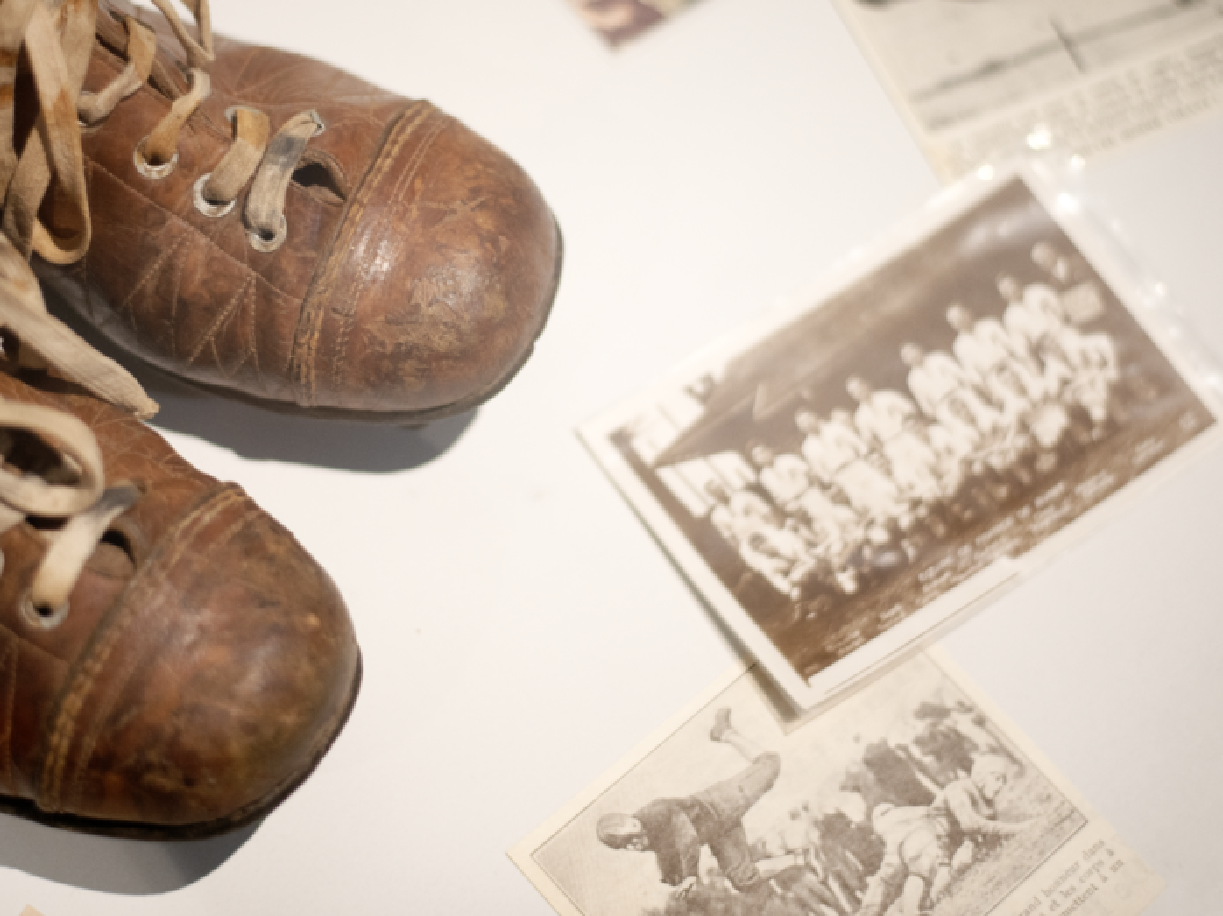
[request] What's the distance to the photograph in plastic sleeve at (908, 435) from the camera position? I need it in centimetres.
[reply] 37.1
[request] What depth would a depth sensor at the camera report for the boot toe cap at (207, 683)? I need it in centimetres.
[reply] 26.5
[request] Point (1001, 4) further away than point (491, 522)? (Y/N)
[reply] Y
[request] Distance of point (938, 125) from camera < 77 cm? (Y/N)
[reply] Y
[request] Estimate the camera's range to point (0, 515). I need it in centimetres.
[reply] 26.6
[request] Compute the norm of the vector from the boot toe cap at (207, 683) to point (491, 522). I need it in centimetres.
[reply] 11.0
